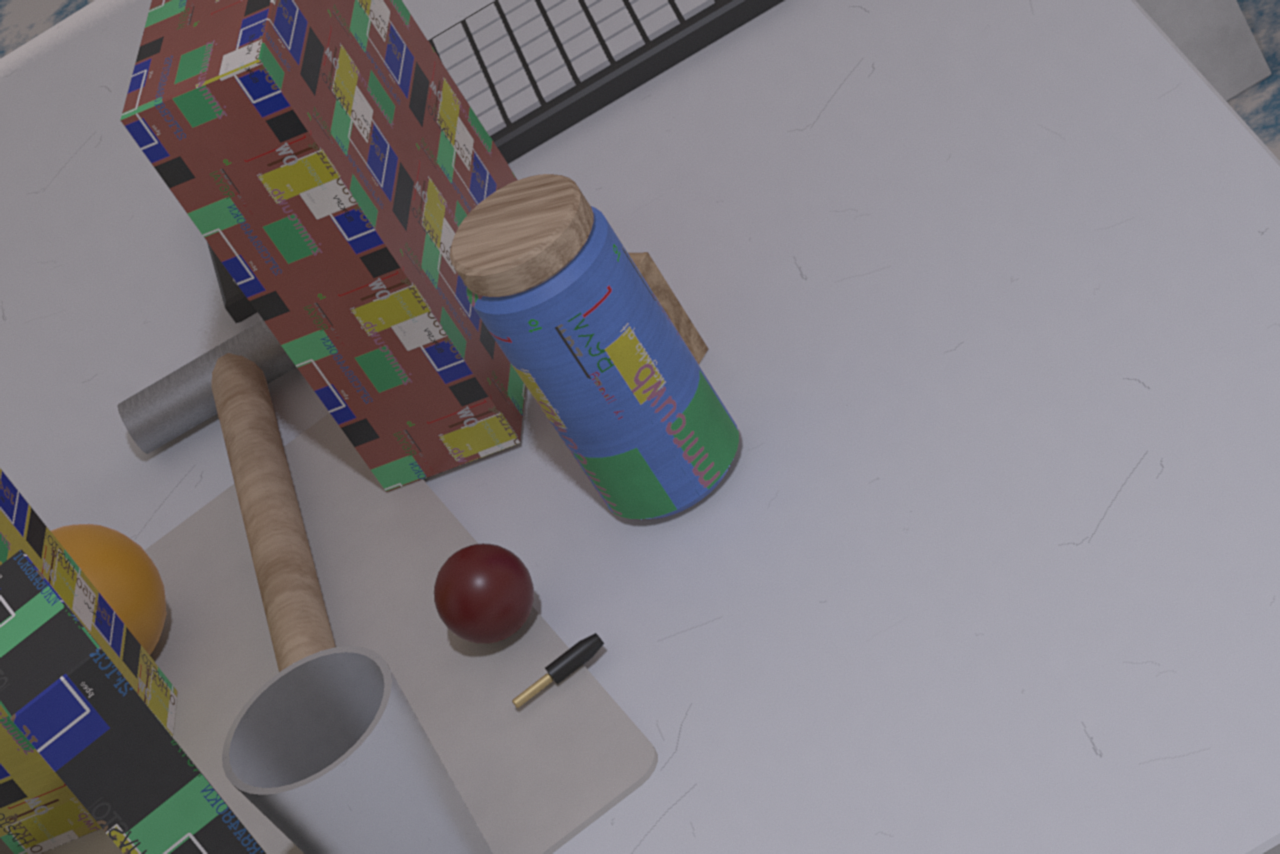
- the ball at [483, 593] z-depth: 147cm.
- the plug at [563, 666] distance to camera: 145cm.
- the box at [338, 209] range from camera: 151cm.
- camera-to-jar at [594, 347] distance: 145cm.
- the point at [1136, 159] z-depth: 153cm.
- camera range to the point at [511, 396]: 160cm.
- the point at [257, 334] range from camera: 171cm.
